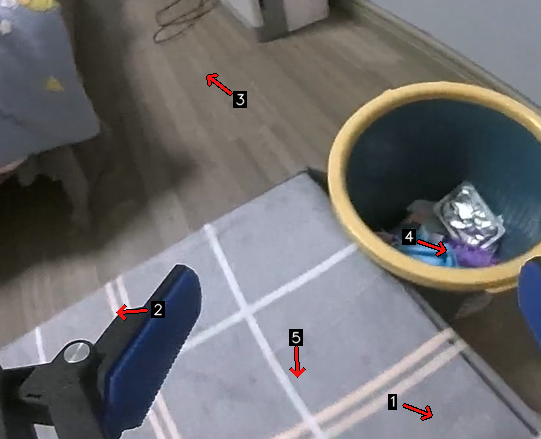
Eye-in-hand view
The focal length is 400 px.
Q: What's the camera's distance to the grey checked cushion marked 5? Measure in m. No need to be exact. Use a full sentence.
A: The grey checked cushion marked 5 has a depth from the camera of 0.32 m.
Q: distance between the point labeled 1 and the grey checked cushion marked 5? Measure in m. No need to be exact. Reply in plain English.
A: Straight-line distance, the point labeled 1 to the grey checked cushion marked 5: 0.11 m.
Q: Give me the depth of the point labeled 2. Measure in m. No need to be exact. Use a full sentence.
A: The point labeled 2 appears at a camera distance of 0.39 m.
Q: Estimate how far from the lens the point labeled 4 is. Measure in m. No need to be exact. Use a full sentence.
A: From the lens, the point labeled 4 is about 0.42 m away.
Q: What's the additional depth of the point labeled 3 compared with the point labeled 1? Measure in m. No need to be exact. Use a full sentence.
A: Subtracting the depth of the point labeled 1 from that of the point labeled 3 gives 0.71 m.
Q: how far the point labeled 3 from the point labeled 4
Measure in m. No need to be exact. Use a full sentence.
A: The 3D distance between the point labeled 3 and the point labeled 4 comes to 0.78 m.
